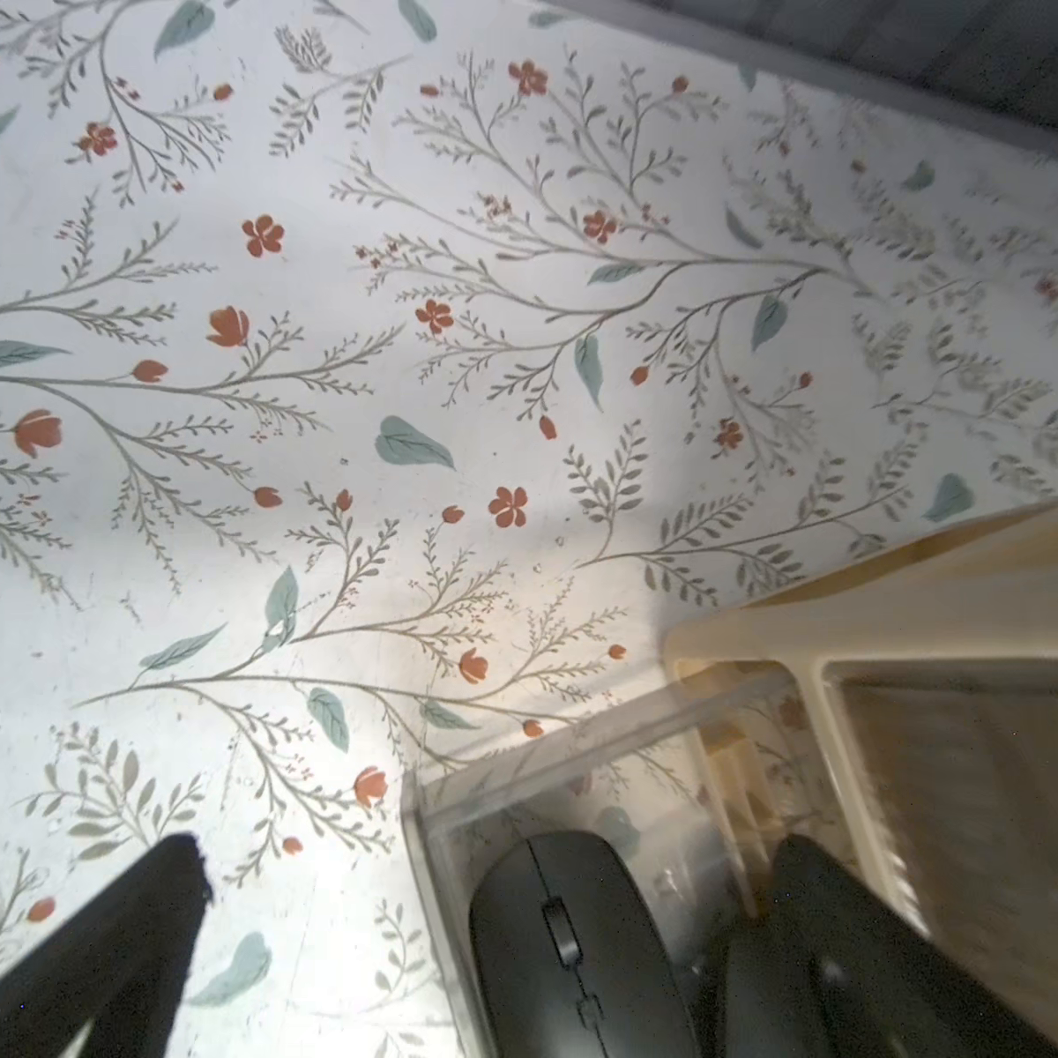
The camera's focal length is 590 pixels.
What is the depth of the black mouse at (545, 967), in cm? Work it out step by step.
Actual size ≈ 5.5 cm
Edges: (481, 987), (658, 934)
Apparent size = √((658 − 481)² + (987 − 934)²) = 185 px
Distance = focal length × actual size / apparent size = 590 × 5.5 / 185 = 17.5 cm
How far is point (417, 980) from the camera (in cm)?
20.0
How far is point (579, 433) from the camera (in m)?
0.249
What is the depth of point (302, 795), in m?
0.203
